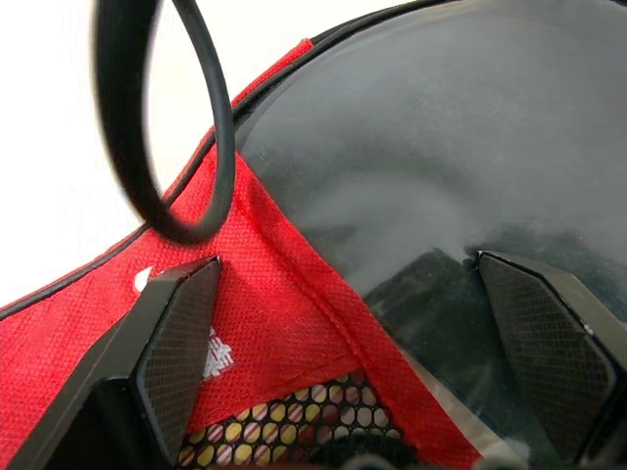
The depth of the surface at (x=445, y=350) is 9.8 cm.
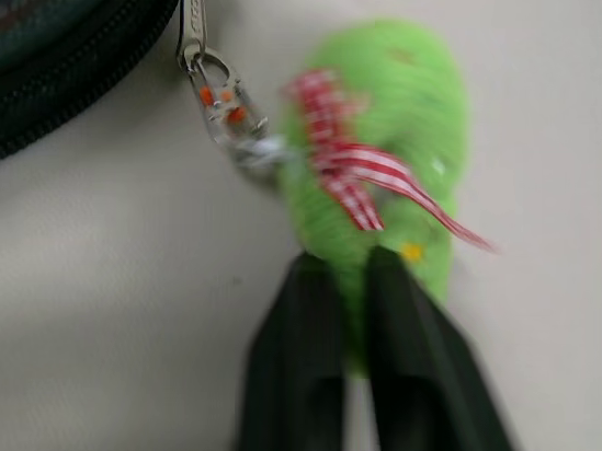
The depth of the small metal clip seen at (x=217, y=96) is 10.9 cm.
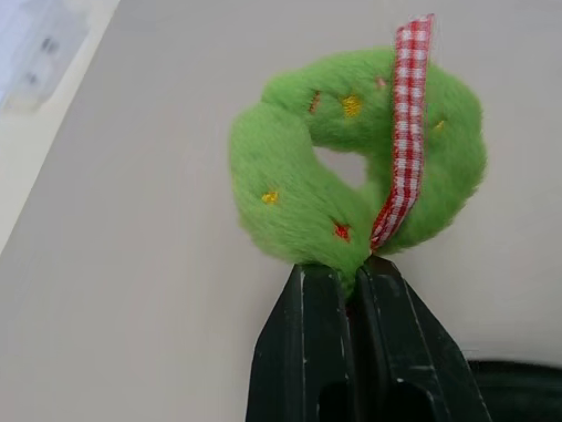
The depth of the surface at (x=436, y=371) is 6.1 cm.
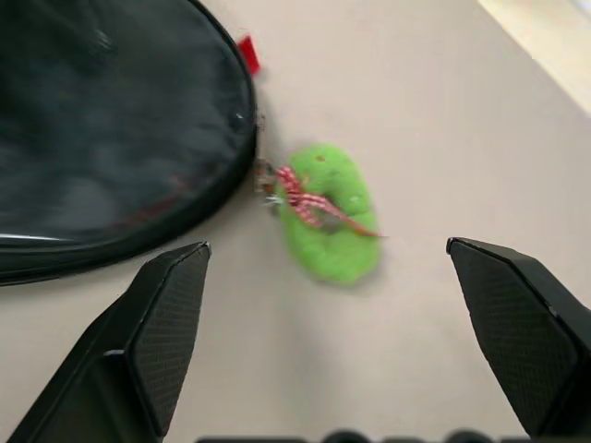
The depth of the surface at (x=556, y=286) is 6.9 cm.
